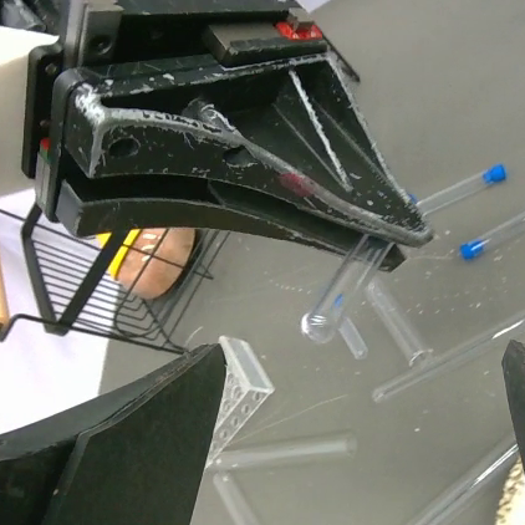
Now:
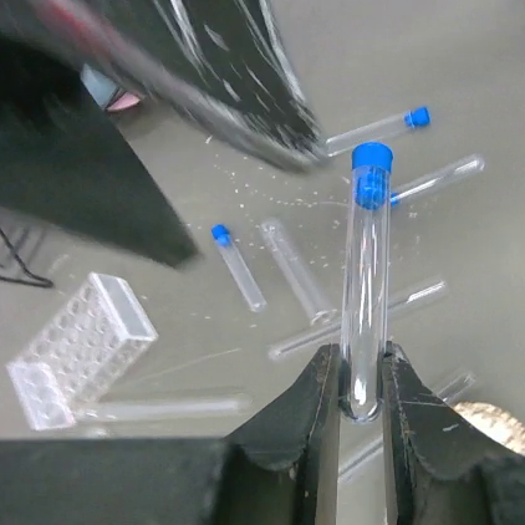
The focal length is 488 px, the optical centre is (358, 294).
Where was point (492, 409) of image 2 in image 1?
out of view
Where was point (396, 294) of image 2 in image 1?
[486, 331]
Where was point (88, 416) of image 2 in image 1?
[215, 464]
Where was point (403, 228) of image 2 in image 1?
[490, 271]
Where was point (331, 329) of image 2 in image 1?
[428, 368]
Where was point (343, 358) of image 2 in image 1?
moved
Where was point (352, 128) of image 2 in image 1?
[437, 192]
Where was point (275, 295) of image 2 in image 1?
[376, 343]
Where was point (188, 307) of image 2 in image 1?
[300, 361]
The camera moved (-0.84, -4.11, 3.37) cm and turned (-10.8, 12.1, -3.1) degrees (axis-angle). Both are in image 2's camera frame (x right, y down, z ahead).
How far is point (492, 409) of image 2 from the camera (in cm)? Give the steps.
Match in image 1: out of view, so can't triangulate
Depth ≈ 30.9 cm
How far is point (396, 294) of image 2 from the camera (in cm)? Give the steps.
Match in image 1: (486, 331)
Lens distortion: small
Corrected for the turn = (486, 331) rotated by (10.8, -12.1, 3.1) degrees = (380, 243)
Shift in y = 243 − 294 = -51 px
Pixels from centre = 243 − 294 = -51 px
Depth = (focal length × move down − pixels from centre × move ahead) / shift = (488 × (-4.11) − (-51) × 3.37) / (-51) = (-2005.68 − (-171.87)) / (-51) = -1833.81 / (-51) = 36.0 cm
